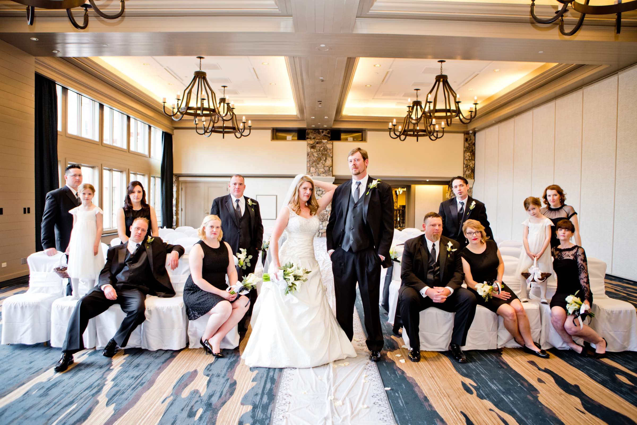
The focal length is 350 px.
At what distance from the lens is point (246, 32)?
16.2ft

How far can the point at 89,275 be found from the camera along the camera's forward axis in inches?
130

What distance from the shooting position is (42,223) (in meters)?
4.00

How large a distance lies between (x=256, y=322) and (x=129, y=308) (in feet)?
3.70

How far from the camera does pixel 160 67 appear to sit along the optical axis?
817cm

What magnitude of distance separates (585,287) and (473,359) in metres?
1.24

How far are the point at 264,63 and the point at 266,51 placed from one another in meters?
2.34

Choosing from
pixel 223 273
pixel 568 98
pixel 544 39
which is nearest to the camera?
pixel 223 273

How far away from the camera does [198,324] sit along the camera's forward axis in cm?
321

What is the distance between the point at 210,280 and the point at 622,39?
21.8 ft

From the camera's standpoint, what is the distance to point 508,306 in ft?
10.5

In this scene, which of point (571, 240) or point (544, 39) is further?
point (571, 240)

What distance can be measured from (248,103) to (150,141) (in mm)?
3397

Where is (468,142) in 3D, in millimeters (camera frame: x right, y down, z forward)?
(5328, -2483, 12469)

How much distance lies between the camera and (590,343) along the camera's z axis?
130 inches

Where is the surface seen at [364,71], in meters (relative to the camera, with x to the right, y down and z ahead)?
(1.08, -3.33, 8.27)

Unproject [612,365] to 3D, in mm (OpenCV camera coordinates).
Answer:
(2527, 1312, 3018)

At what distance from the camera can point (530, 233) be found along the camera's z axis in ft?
13.4

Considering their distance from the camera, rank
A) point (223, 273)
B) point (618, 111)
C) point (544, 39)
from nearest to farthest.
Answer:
point (223, 273)
point (544, 39)
point (618, 111)

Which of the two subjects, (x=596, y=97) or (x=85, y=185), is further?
(x=596, y=97)

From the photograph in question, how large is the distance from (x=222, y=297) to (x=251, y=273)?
573 millimetres

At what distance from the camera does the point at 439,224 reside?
327 centimetres

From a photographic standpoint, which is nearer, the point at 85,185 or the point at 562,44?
the point at 85,185
